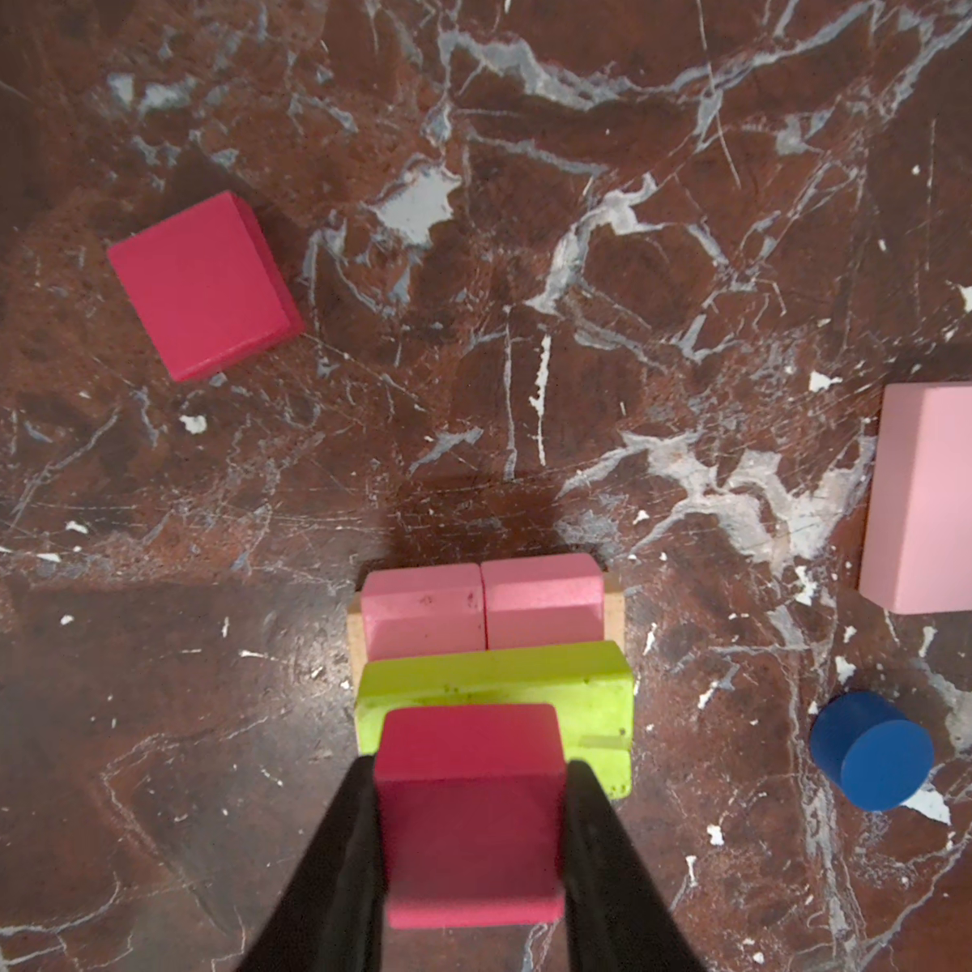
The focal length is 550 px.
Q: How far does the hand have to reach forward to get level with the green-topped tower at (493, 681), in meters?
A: Approximately 0.027 meters.
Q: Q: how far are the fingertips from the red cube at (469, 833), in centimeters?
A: Estimated at 0.9 centimeters.
